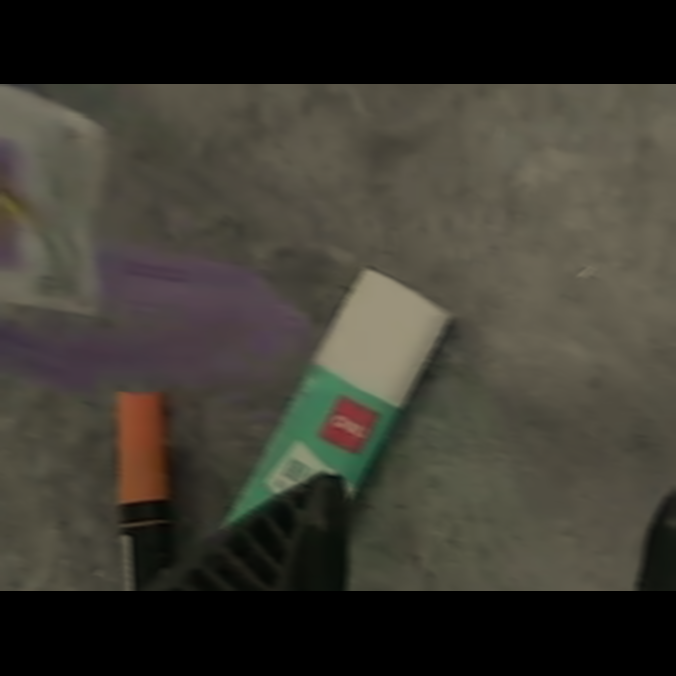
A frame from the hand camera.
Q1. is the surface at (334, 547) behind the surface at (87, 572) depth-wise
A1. No.

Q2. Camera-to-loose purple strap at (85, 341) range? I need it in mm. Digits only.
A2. 217

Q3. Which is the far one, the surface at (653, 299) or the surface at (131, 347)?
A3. surface at (131, 347)

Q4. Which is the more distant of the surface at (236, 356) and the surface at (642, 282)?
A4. surface at (236, 356)

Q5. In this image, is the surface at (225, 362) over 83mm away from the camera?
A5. Yes.

